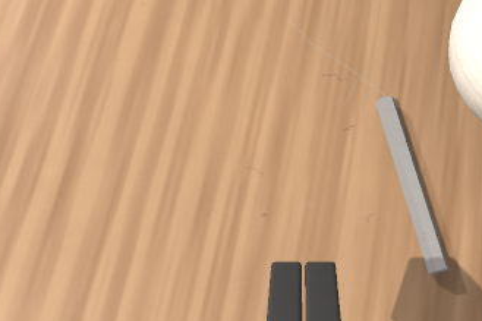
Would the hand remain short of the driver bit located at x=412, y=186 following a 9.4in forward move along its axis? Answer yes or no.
no
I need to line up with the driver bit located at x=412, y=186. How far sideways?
right by 0.041m
